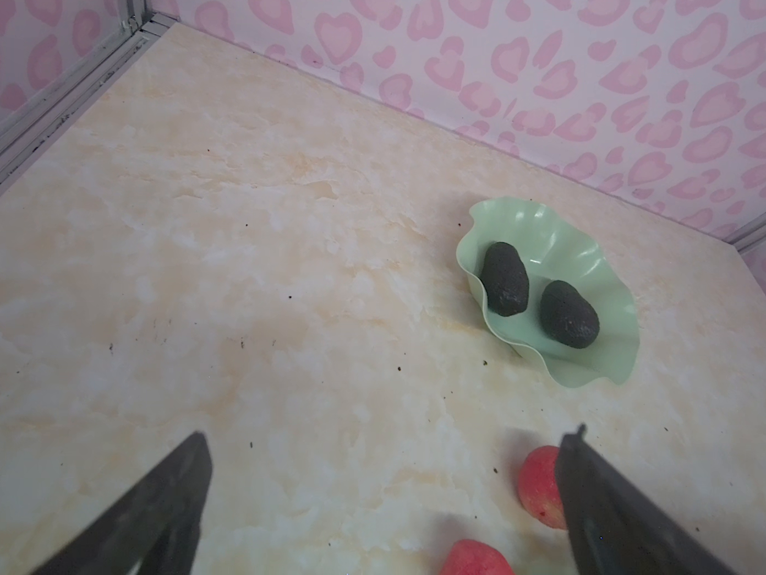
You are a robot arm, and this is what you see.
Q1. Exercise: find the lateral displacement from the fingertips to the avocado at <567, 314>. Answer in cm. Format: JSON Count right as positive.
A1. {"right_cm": 21.0}

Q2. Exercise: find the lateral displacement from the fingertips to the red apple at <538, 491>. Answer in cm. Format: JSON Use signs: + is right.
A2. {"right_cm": 12.9}

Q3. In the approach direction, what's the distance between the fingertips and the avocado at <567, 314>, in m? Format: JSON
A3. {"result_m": 0.270}

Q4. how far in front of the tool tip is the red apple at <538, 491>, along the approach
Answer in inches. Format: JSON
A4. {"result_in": 4.8}

